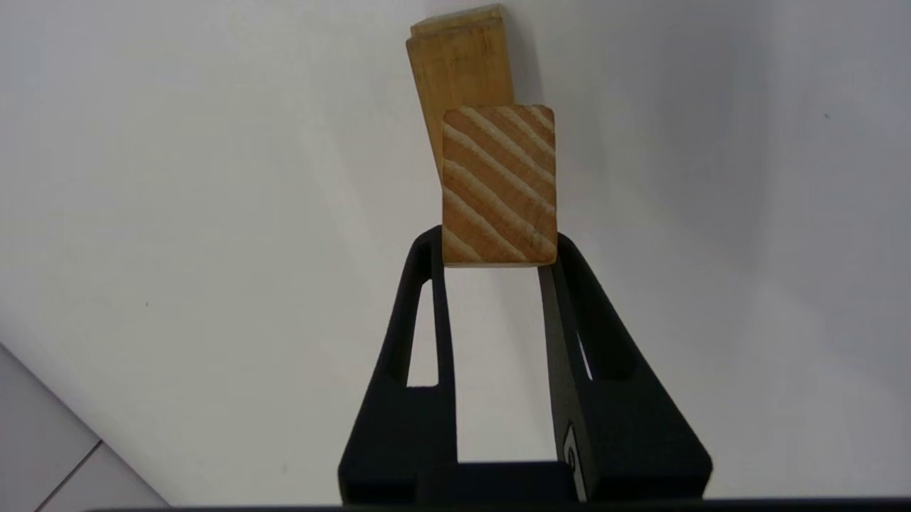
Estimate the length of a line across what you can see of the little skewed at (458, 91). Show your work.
True size ≈ 2.8 cm
Opposite edges: (420, 101), (512, 79)
Size in pixels = √((512 − 420)² + (101 − 79)²) = 95 px
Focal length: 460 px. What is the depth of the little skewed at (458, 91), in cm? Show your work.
Depth = focal length × true size / size in pixels = 460 × 2.8 / 95 = 13.6 cm
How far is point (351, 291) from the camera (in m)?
0.25
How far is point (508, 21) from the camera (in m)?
0.17
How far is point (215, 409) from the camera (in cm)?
33.0
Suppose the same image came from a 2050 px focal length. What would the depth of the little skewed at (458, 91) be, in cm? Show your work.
Depth = focal length × true size / size in pixels = 2050 × 2.8 / 95 = 60.4 cm
